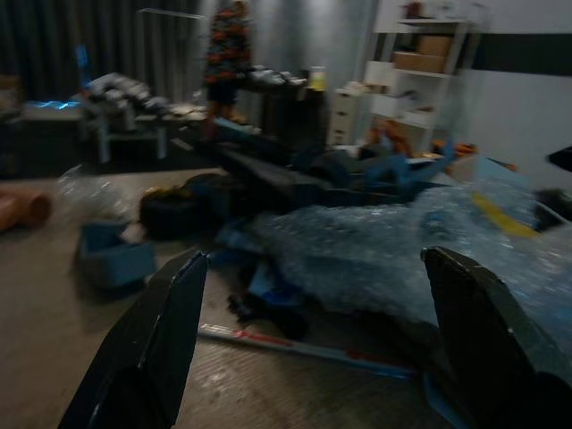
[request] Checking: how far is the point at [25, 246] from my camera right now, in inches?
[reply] The depth is 14.5 inches.
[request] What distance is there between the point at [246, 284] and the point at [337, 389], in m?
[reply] 0.134 metres
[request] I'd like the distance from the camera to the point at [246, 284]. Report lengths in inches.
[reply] About 13.7 inches.
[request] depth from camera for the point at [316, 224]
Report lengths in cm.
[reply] Roughly 27.0 centimetres from the viewpoint.
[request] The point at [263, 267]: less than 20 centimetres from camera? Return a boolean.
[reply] False
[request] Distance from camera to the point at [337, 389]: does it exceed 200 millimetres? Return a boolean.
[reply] True
